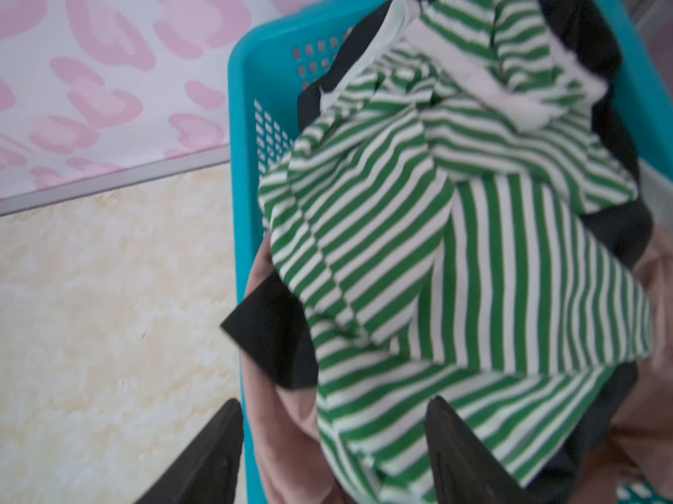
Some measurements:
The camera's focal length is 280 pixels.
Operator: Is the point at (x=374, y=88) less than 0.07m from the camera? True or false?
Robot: false
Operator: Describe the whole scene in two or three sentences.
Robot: A teal plastic basket full of clothes or fabric sits on a cream-coloured surface, next to a white panel with pink heart-like shapes. A green and white striped piece lies on top, with black and dusty pink fabric around and under it. Two dark gripper fingers reach in from the bottom edge.
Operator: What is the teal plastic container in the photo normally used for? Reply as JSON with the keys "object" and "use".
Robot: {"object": "plastic basket", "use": "holding or carrying things such as laundry"}
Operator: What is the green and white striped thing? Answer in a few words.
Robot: A crumpled piece of fabric, likely clothing
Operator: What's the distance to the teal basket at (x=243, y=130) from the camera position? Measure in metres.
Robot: 0.201m
